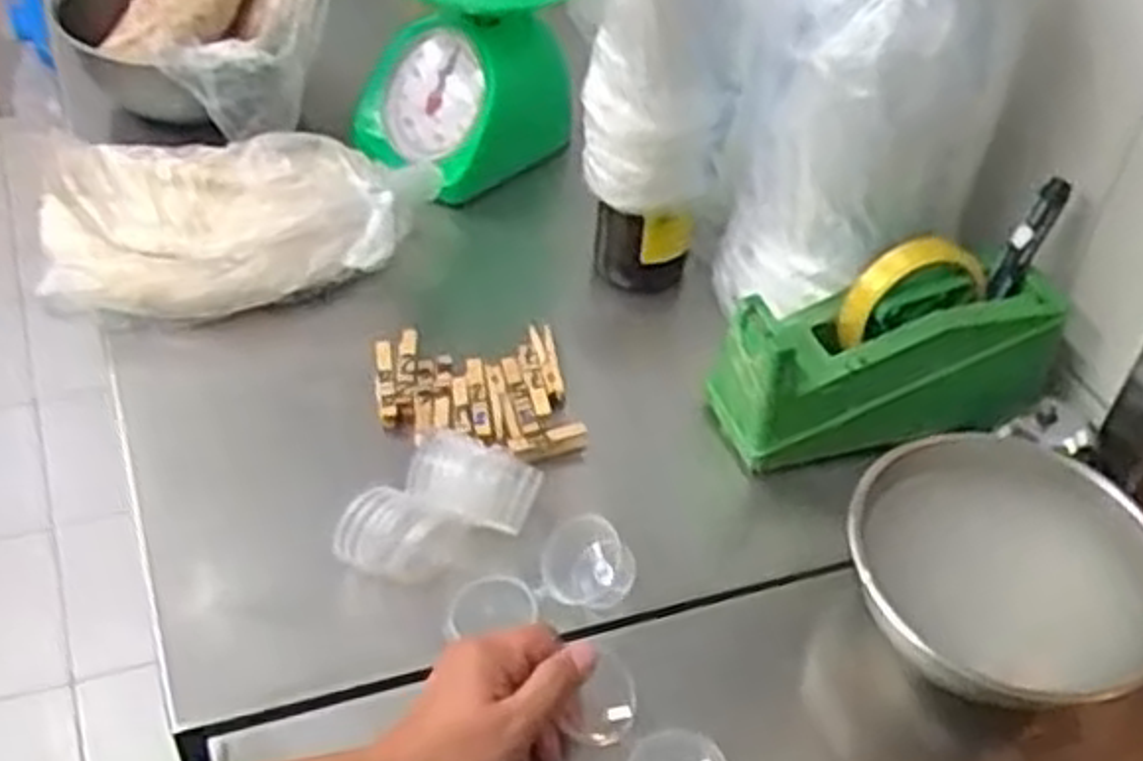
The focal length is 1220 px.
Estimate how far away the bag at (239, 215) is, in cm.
91.7
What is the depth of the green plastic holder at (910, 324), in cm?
77.0
